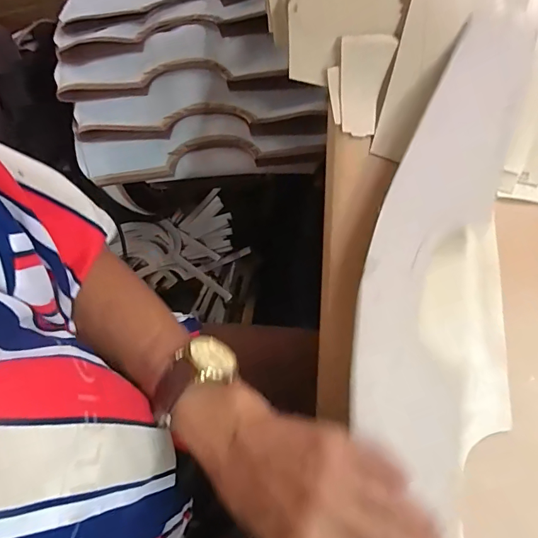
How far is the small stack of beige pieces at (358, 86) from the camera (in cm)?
36.2
